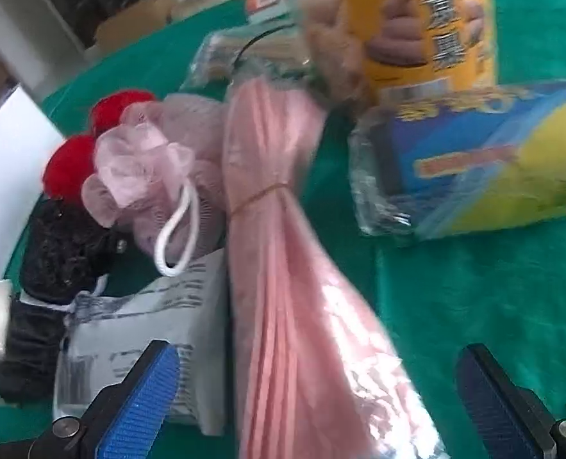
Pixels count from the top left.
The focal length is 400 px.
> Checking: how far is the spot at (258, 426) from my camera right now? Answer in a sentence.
From where the picture was taken, the spot at (258, 426) is about 10.5 centimeters away.
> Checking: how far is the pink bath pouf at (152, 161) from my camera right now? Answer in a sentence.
From where the picture was taken, the pink bath pouf at (152, 161) is about 18.4 centimeters away.
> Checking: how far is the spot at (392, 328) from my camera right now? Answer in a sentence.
From where the picture was taken, the spot at (392, 328) is about 14.5 centimeters away.
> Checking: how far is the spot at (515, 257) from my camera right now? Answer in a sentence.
From where the picture was taken, the spot at (515, 257) is about 13.8 centimeters away.
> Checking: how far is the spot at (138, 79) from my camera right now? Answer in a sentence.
From where the picture was taken, the spot at (138, 79) is about 43.2 centimeters away.
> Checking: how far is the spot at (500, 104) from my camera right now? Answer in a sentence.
From where the picture was taken, the spot at (500, 104) is about 12.5 centimeters away.
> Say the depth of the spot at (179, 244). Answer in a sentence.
The distance from the camera to the spot at (179, 244) comes out to 17.8 centimeters.
